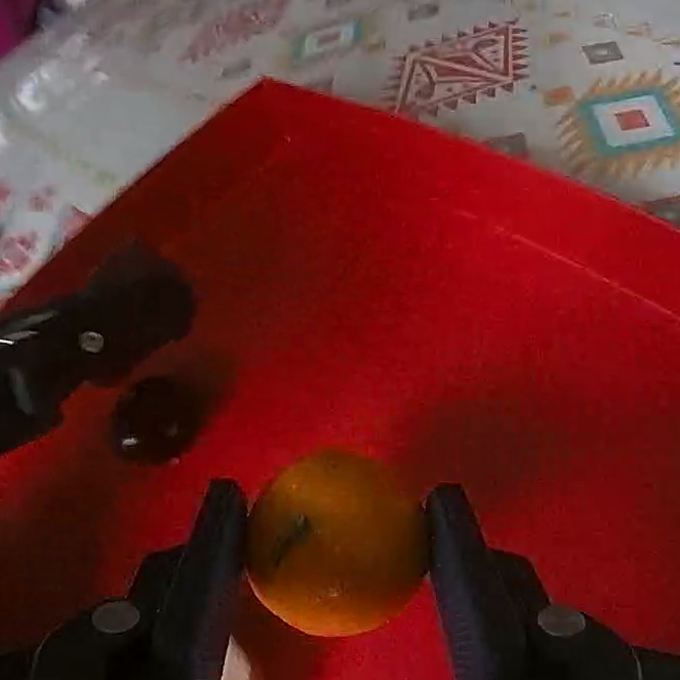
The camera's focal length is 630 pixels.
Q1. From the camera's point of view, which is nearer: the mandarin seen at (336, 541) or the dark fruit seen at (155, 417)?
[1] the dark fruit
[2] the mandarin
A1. 2

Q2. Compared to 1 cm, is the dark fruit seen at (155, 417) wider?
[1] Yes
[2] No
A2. 1

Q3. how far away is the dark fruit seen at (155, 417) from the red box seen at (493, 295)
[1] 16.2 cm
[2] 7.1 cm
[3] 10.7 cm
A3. 3

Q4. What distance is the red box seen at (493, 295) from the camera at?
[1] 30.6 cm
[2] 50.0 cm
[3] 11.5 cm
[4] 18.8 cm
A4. 4

